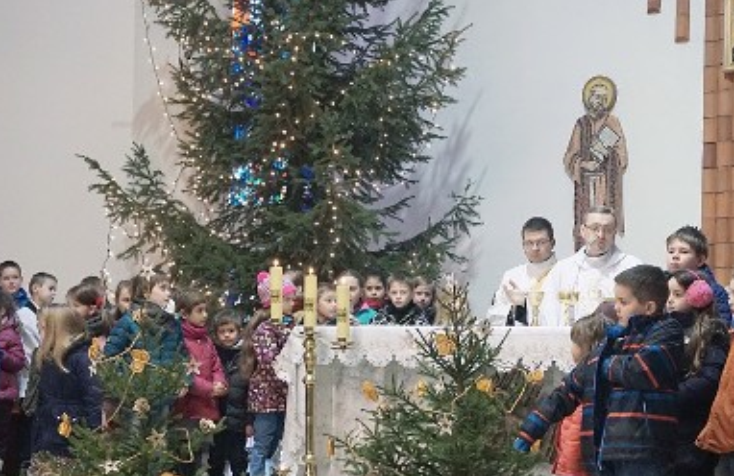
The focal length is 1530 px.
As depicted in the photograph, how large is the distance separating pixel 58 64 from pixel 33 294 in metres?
3.52

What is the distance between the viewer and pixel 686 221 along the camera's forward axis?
465 inches

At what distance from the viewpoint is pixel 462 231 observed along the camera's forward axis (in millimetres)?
12940

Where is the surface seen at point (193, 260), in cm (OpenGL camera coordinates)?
(-136, -17, -1211)

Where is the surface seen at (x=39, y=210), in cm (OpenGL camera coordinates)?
(-290, 24, -1379)

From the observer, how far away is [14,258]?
13.7m

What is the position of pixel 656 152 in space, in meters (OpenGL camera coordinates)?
(2.28, 0.68, -12.03)

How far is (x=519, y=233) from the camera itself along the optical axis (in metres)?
12.8

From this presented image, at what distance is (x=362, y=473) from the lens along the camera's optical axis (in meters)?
7.06

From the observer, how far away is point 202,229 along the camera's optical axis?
12.3 meters

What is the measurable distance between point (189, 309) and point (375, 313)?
1.73 m

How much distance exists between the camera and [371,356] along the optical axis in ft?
26.9

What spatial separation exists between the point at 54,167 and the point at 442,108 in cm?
353

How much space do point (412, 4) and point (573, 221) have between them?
263 cm

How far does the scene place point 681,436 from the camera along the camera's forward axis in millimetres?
6337

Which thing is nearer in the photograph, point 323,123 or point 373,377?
point 373,377

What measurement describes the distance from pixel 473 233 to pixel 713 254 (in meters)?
2.26

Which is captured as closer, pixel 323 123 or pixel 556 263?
pixel 556 263

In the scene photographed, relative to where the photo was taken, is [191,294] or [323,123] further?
[323,123]

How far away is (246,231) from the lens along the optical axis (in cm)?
1246

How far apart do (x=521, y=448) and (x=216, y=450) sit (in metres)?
3.05
